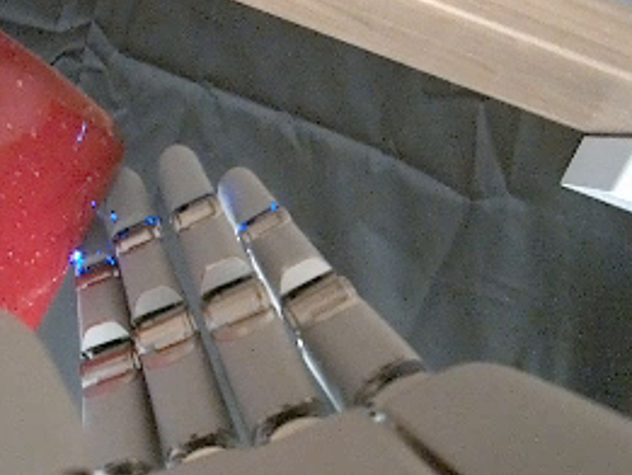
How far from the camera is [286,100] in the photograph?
55.0 centimetres

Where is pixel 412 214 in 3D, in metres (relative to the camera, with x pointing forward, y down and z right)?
(0.596, -0.018, 0.084)

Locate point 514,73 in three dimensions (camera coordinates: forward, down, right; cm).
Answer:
(49.8, -10.9, 13.6)

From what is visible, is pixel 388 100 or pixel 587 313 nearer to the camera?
pixel 388 100

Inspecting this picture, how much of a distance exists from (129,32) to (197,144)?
0.114 meters

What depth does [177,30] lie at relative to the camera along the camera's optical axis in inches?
20.26

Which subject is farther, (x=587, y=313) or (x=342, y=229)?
(x=587, y=313)

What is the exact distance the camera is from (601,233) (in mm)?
638

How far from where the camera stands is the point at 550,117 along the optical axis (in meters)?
0.609

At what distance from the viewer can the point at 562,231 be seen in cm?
63.0

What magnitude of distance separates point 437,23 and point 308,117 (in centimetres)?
15.3

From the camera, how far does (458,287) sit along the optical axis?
2.023 ft

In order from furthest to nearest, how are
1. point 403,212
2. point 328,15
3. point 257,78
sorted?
point 403,212 > point 257,78 > point 328,15

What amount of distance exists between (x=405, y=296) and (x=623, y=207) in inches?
7.89

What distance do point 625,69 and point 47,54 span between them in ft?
1.443

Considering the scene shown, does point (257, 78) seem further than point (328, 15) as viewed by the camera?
Yes

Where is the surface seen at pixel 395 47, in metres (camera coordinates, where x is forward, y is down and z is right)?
(0.519, -0.142, 0.056)

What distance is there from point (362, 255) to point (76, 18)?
351 mm

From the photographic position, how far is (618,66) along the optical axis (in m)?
0.419

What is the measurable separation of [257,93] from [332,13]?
96 millimetres

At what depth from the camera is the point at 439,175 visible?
596 mm

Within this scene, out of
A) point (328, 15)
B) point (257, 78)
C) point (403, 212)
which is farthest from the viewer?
point (403, 212)

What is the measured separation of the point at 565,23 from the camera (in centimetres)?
37.4
